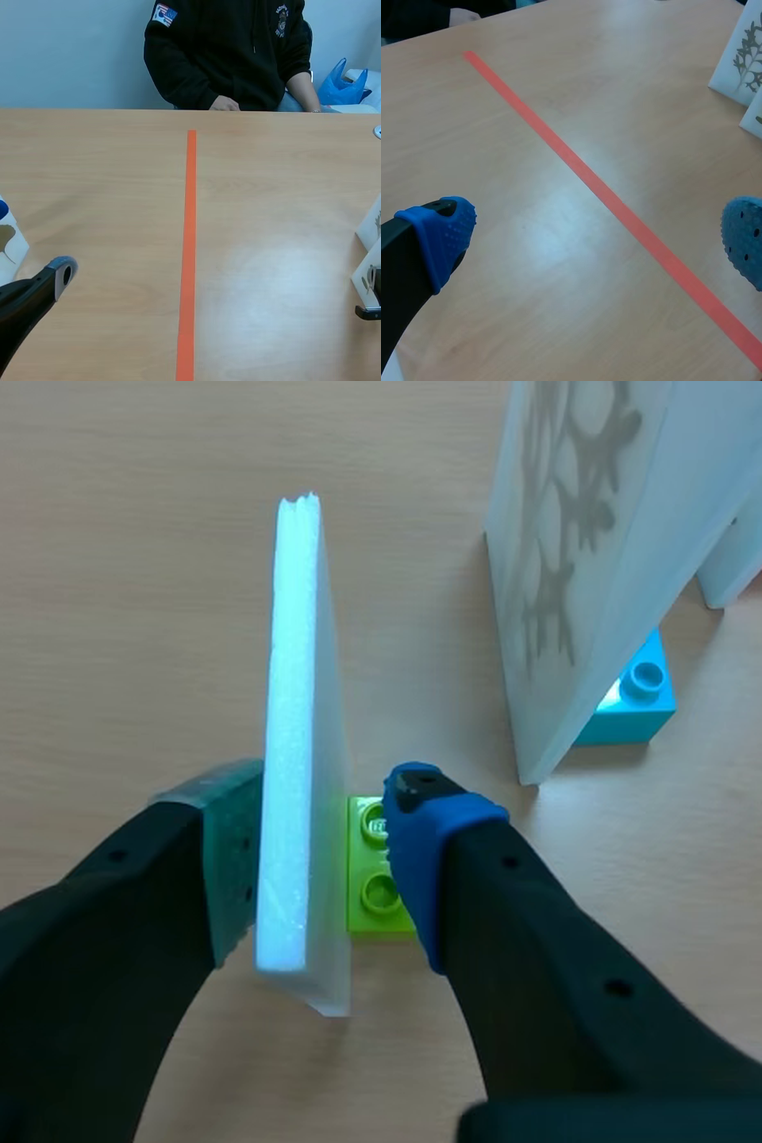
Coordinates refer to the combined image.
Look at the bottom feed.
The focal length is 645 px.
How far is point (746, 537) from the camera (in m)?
0.17
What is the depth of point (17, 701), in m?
0.19
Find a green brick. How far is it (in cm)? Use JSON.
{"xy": [377, 874], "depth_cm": 15.5}
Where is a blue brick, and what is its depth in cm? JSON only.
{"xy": [629, 701], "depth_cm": 16.1}
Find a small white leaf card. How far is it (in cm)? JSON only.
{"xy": [297, 741], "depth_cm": 7.8}
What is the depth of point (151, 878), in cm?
8.4
